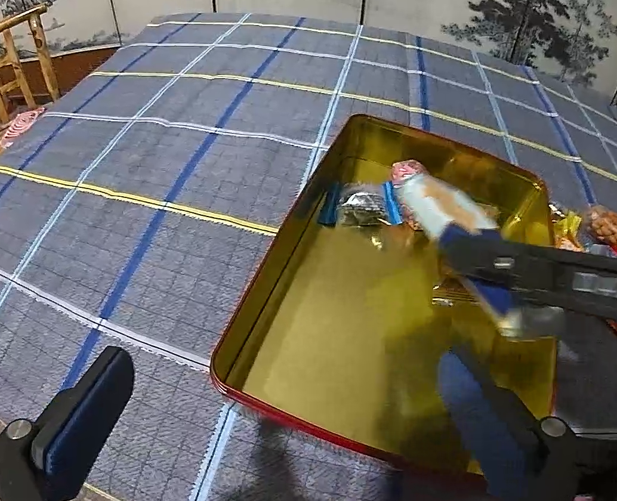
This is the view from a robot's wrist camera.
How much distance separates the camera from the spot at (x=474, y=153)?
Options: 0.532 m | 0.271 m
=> 0.271 m
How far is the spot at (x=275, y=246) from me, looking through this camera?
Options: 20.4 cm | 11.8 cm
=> 20.4 cm
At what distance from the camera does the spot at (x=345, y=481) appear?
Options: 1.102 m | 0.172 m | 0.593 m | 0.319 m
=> 0.172 m
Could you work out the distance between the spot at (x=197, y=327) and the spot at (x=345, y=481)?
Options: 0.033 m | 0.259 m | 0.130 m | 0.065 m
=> 0.130 m
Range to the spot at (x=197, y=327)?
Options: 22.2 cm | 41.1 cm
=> 22.2 cm
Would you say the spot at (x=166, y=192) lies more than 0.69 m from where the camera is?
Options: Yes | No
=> No
